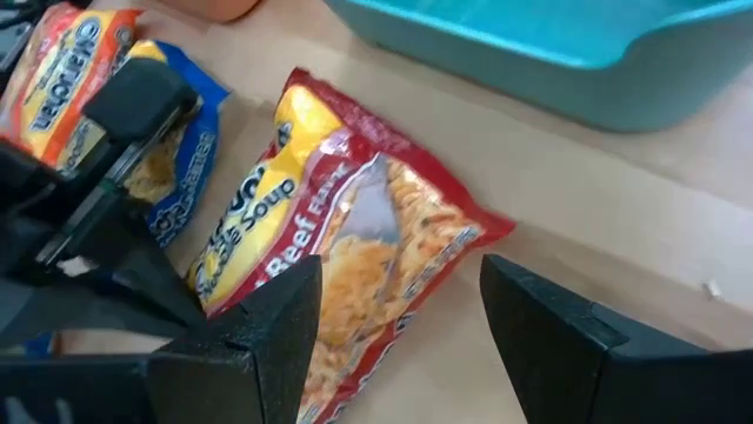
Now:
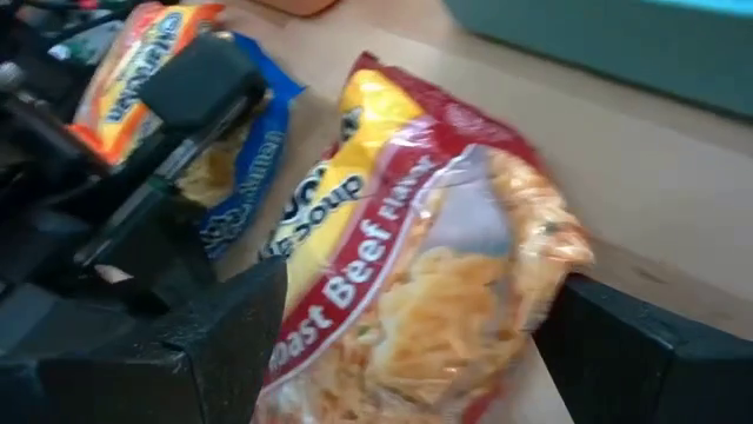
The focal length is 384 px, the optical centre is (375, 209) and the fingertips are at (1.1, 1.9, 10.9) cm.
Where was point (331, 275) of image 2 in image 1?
[271, 257]
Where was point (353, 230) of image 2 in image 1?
[289, 222]
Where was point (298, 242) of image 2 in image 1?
[245, 231]
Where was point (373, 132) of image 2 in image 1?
[303, 143]
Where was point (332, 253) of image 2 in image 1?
[273, 241]
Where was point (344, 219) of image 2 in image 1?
[281, 214]
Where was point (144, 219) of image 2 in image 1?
[101, 218]
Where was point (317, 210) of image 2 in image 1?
[260, 206]
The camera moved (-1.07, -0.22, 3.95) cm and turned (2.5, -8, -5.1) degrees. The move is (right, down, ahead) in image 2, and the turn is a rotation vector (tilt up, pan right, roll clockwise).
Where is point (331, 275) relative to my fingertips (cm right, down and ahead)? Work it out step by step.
In image 1: (271, 257)
Lens distortion: small
Without the rotation = (271, 257) rotated by (-2.5, 8, 5.1) degrees = (322, 266)
Disparity in x = 322 − 331 = -9 px, too small to triangulate
Estimated depth ≈ 10.8 cm
Right of the camera = (x − centre x) × depth ÷ focal length = (331 − 375) × 10.8 ÷ 384 = -1.2 cm
Down from the camera = (y − centre y) × depth ÷ focal length = (275 − 209) × 10.8 ÷ 384 = 1.9 cm
From the fingertips = (right, down, depth) − fingertips = (-1.2, 1.9, 10.8) − (1.1, 1.9, 10.9) = (-2.3, 0.0, -0.1) cm
Would the fingertips close on that exact spot? maybe
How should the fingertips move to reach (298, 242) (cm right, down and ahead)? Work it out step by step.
In image 1: (245, 231)
Lens distortion: small
Without the rotation = (245, 231) rotated by (-2.5, 8, 5.1) degrees = (300, 238)
Disparity in y = 238 − 242 = -4 px, too small to triangulate
Estimated depth ≈ 11.9 cm
Right of the camera = (x − centre x) × depth ÷ focal length = (298 − 375) × 11.9 ÷ 384 = -2.4 cm
Down from the camera = (y − centre y) × depth ÷ focal length = (242 − 209) × 11.9 ÷ 384 = 1.0 cm
From the fingertips = (right, down, depth) − fingertips = (-2.4, 1.0, 11.9) − (1.1, 1.9, 10.9) = (-3.5, -0.9, 1.0) cm
Would the fingertips close on that exact spot? maybe
